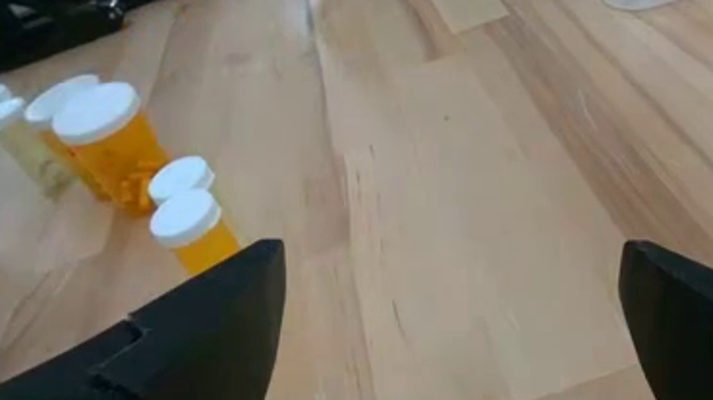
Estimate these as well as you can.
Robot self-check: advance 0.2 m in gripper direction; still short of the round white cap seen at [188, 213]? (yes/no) No
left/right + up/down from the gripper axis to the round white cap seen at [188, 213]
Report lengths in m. Left by 0.094 m, down by 0.050 m
